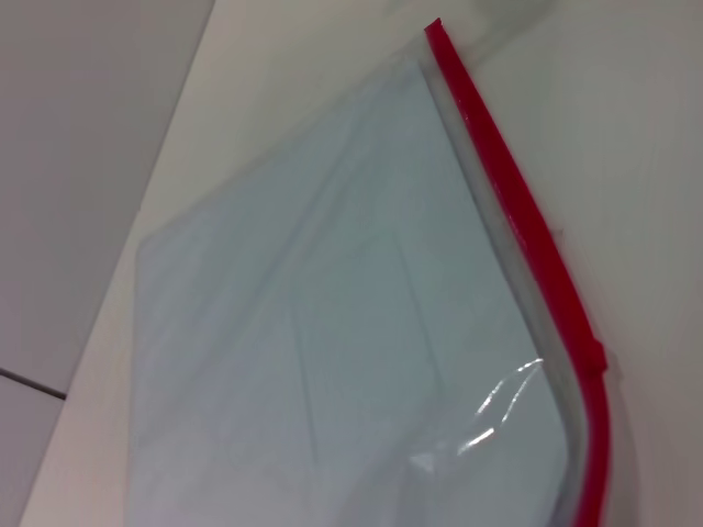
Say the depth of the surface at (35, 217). 378 mm, roughly.
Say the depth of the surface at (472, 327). 241 mm, roughly.
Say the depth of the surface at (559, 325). 220 mm, roughly.
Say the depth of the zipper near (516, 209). 253 mm, roughly.
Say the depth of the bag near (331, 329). 287 mm, roughly.
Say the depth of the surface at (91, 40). 408 mm, roughly.
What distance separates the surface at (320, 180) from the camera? Its depth is about 338 mm.
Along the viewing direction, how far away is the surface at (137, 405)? It's roughly 351 mm from the lens.
